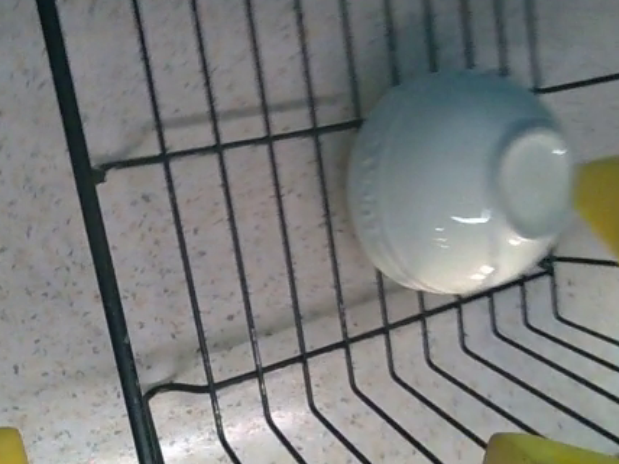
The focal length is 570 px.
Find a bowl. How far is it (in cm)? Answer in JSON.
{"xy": [462, 168], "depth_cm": 23.7}
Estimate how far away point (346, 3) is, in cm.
29.8
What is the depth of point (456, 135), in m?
0.240
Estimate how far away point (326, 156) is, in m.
0.301
